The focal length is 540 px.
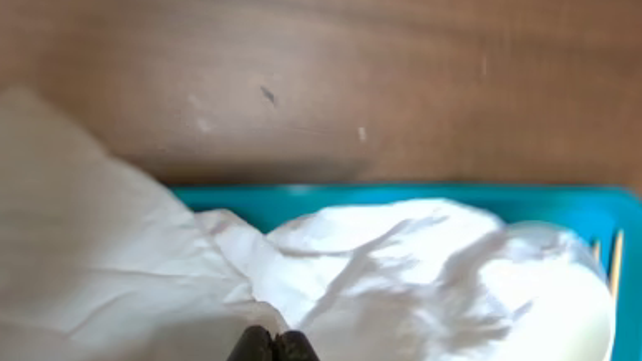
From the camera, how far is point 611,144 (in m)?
0.39

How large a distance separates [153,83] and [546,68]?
0.822 ft

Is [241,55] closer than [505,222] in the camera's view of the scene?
Yes

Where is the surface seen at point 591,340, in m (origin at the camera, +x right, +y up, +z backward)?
(0.136, -0.081, -0.287)

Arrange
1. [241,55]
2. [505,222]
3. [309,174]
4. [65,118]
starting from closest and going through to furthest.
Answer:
1. [65,118]
2. [241,55]
3. [309,174]
4. [505,222]

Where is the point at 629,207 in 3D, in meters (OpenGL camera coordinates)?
(0.212, -0.018, -0.390)

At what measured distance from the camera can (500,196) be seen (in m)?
0.36

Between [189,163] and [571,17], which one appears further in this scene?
[571,17]

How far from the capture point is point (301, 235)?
1.010 feet

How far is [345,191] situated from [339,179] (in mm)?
11

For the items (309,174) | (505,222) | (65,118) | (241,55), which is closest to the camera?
(65,118)

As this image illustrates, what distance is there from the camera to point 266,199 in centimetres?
31.0

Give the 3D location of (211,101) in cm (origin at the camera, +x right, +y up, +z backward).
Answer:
(-6.3, 4.5, -30.1)

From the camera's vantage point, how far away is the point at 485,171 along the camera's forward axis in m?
0.36

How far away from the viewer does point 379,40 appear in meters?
0.32

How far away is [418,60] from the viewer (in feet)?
1.10

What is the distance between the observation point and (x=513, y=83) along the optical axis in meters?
0.36

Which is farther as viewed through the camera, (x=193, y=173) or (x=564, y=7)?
(x=564, y=7)

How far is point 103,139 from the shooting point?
285mm

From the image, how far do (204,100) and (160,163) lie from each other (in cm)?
4.4

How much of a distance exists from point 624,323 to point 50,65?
411 millimetres

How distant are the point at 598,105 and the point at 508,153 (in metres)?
0.07
